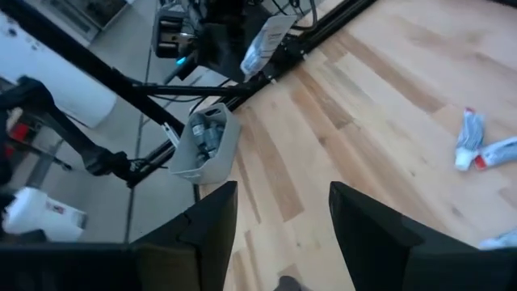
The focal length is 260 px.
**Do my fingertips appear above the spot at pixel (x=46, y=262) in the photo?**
Yes.

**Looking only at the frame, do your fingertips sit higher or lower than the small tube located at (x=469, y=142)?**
Lower.

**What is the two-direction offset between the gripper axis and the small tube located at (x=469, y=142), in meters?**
Right: 0.286 meters, down: 0.067 meters.

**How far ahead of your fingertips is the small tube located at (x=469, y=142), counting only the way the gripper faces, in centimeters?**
About 25.0 centimeters.

